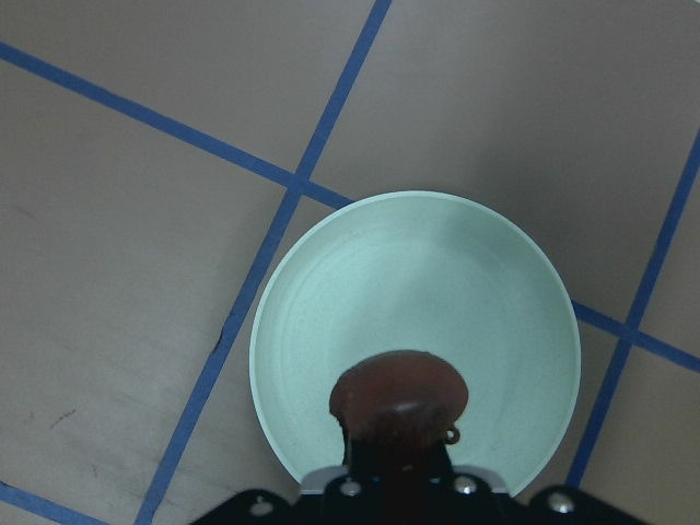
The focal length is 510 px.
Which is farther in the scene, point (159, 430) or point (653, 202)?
point (653, 202)

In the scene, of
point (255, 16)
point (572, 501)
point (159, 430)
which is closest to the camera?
point (572, 501)

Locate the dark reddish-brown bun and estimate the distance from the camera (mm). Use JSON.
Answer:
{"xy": [398, 399], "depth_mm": 141}

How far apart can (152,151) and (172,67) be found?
0.183 feet

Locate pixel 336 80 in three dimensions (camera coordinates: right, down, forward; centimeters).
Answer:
(-1.2, -11.8, 33.0)

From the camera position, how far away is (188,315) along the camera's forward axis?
313 mm

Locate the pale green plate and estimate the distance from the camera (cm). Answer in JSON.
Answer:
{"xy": [439, 284], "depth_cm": 32.5}

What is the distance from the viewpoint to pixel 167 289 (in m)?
0.31

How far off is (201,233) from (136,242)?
0.131 ft

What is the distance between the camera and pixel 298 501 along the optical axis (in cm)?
11.7

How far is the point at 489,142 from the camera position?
336mm

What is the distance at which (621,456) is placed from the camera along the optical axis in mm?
332

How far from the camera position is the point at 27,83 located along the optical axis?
0.31m

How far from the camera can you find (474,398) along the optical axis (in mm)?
323

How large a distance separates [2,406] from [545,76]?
1.321 feet

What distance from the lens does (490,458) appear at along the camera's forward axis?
1.035 feet

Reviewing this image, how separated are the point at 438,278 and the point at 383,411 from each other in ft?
0.63

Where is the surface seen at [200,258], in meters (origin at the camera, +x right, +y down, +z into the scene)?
(-0.096, -0.002, 0.316)

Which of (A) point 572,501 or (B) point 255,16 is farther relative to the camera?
(B) point 255,16
